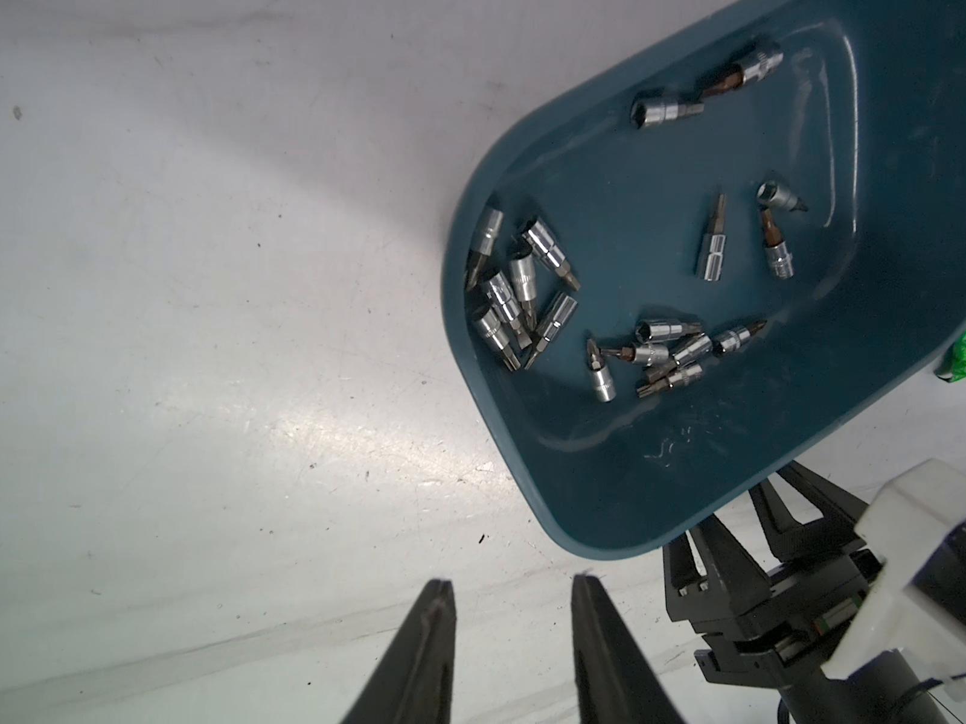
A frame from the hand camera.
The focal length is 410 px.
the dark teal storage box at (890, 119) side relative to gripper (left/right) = Right
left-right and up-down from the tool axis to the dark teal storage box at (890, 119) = Right: 19 cm and up: 10 cm
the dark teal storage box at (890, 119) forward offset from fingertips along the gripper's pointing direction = 16 cm
